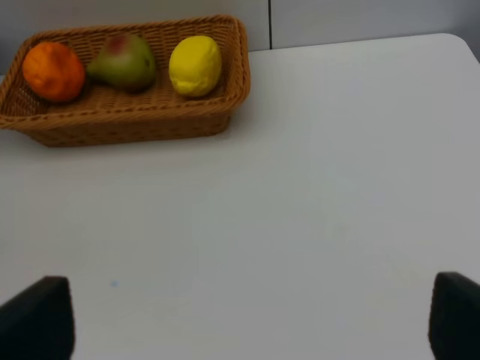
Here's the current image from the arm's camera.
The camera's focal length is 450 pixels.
### Suppose the red-green pear and the yellow lemon swapped spots. In the image, which side of the yellow lemon would the red-green pear then be on: right or left?
Right.

### If a zoomed-in crop is centered on the red-green pear and I want it on the yellow lemon instead, which way do I slide the crop, right or left?
Right.

